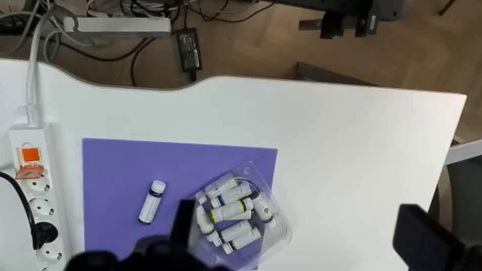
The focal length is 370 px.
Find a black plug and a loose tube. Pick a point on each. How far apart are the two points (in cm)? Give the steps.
Black plug: pixel (46, 233), depth ~ 59.5 cm
Loose tube: pixel (152, 204), depth ~ 63.0 cm
Gap in the image plane ~ 16.8 cm
Depth gap = 63.0 - 59.5 = 3.5 cm
Straight-line distance = sqrt(gap in the image plane**2 + depth gap**2) = sqrt(16.8**2 + 3.5**2) = 17.2 cm
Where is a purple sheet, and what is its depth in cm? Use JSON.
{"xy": [121, 166], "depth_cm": 61.2}
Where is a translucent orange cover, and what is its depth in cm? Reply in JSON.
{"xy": [30, 171], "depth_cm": 55.0}
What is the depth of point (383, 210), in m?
0.77
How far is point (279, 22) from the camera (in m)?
1.33
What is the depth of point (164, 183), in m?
0.63
